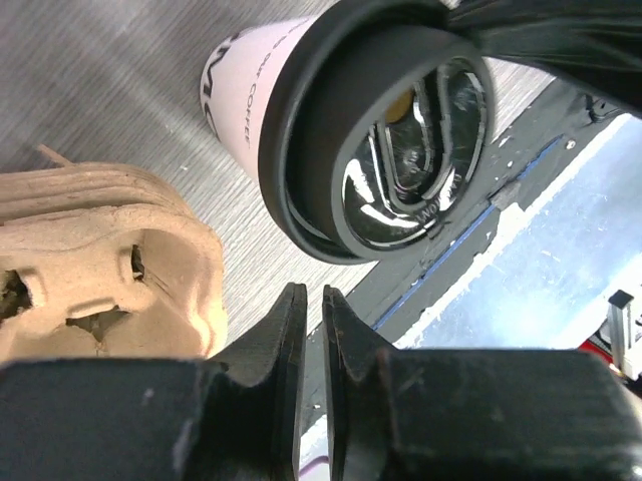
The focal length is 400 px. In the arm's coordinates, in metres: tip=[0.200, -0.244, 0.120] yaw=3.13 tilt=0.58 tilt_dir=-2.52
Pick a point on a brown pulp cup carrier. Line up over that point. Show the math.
Brown pulp cup carrier: pixel (112, 268)
Where the gripper would land: (226, 187)
Gap right in the picture ≈ -0.067 m
Gap up in the picture ≈ -0.012 m
Picture right, in the arm's axes = (cos(yaw), sin(yaw)) = (cos(3.13), sin(3.13)) = (-1.000, 0.012)
Picture up, in the arm's axes = (-sin(yaw), cos(yaw)) = (-0.012, -1.000)
Move = gap right × picture right + gap up × picture up = -0.067 × (-1.000, 0.012) + (-0.012) × (-0.012, -1.000) = (0.067, 0.011) m
New position = tip + move = (0.200, -0.244) + (0.067, 0.011) = (0.267, -0.233) m
Distance to move = √(0.067² + 0.011²) = 0.068 m
Lined up to begin with (within 0.02 m)? 0.068 ≥ 0.02, so no
